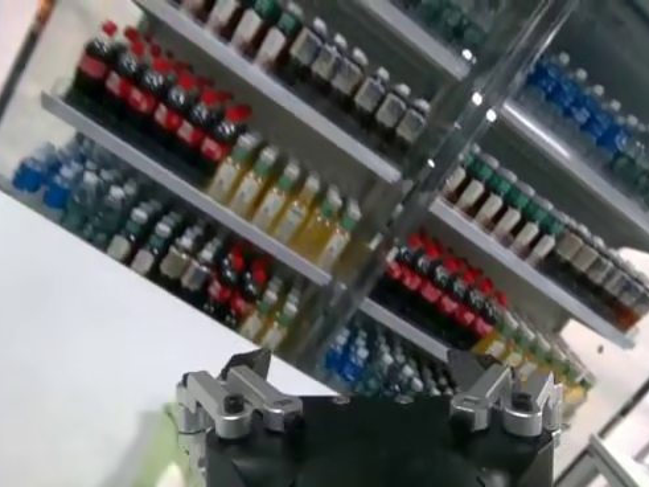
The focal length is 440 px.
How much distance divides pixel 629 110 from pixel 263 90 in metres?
1.185

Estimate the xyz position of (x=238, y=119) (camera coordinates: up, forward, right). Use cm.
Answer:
(34.5, 123.5, -24.0)

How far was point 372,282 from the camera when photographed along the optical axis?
1.205 m

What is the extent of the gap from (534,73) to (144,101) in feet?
3.615

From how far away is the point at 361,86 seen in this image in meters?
1.223

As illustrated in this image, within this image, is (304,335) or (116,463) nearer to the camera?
(116,463)

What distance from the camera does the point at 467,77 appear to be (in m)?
1.187

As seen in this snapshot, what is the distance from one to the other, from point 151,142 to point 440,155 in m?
0.777

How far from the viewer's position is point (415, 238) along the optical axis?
1.304 metres

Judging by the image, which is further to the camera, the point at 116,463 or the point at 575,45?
the point at 575,45

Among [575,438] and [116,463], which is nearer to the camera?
[116,463]

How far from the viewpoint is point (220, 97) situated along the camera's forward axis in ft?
4.278

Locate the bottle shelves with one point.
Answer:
(311, 174)

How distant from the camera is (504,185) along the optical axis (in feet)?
4.265

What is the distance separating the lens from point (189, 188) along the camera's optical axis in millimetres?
1188

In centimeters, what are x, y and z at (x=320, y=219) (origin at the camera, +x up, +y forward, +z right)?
(7.0, 127.0, -1.1)

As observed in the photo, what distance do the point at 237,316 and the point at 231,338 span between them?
806 mm

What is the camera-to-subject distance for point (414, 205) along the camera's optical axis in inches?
45.20
